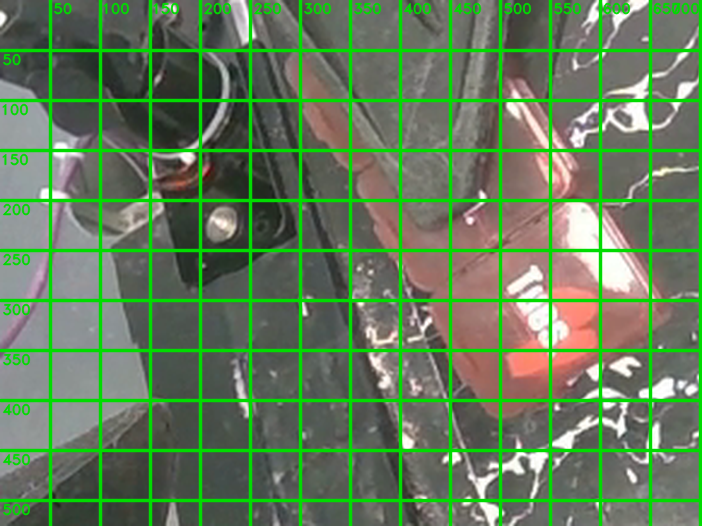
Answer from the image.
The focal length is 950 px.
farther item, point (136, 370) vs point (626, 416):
Point (136, 370).
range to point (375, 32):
17.5 centimetres.
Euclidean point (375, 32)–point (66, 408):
41.5 centimetres.
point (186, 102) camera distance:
50.4 centimetres.
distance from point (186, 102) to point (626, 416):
27.5 centimetres.
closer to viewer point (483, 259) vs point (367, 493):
Point (483, 259).
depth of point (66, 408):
53.7 centimetres.
